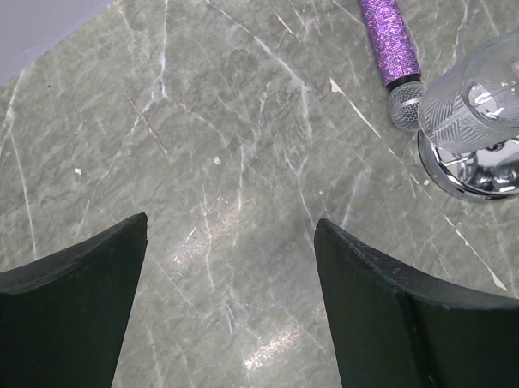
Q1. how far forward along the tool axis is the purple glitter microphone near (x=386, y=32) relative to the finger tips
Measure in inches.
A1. about 12.2 in

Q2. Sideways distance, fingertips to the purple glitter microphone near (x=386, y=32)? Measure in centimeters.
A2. 17.1 cm right

